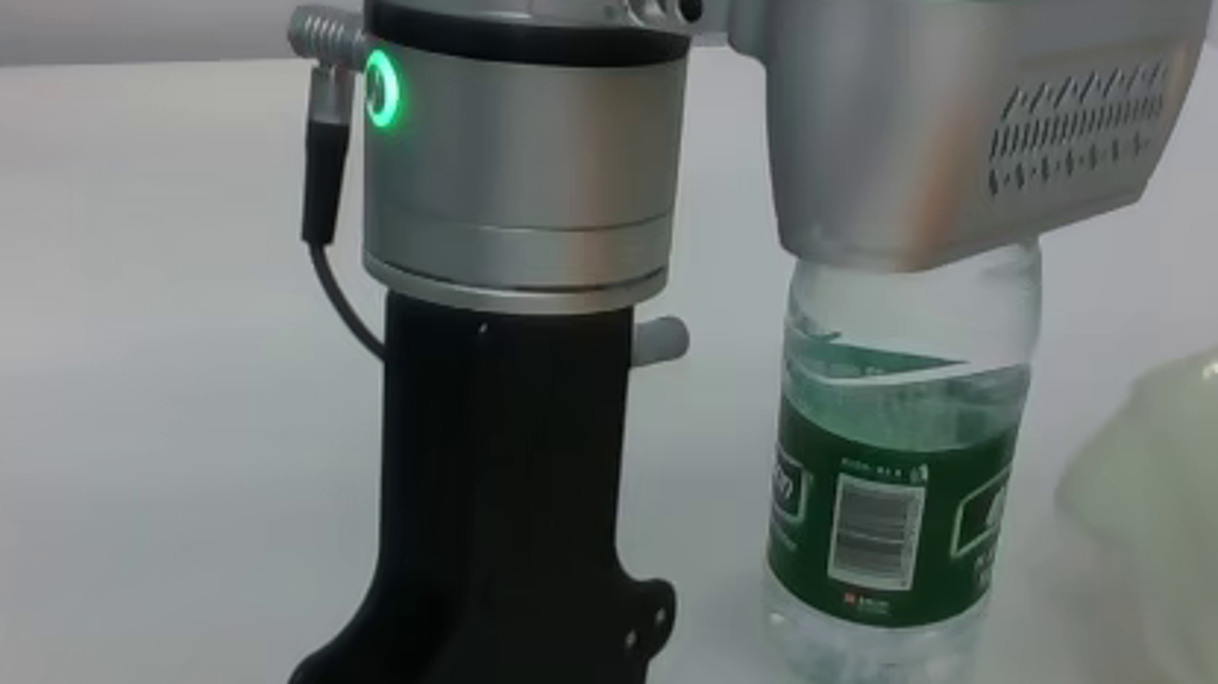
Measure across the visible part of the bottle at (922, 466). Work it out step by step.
Real span ~ 5.6 cm
Edge pixels: (777, 454), (1008, 474)
Apparent span = sqrt((1008 - 777)**2 + (474 - 454)**2) = 232 px
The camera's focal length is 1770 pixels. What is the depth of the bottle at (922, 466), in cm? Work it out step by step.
Distance = focal length * real span / apparent span = 1770 * 5.6 / 232 = 42.7 cm
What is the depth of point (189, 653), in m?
0.477
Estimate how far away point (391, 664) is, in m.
0.330
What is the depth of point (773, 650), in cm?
48.4
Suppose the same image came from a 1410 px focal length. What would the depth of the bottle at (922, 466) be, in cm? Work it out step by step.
Distance = focal length * real span / apparent span = 1410 * 5.6 / 232 = 34.0 cm
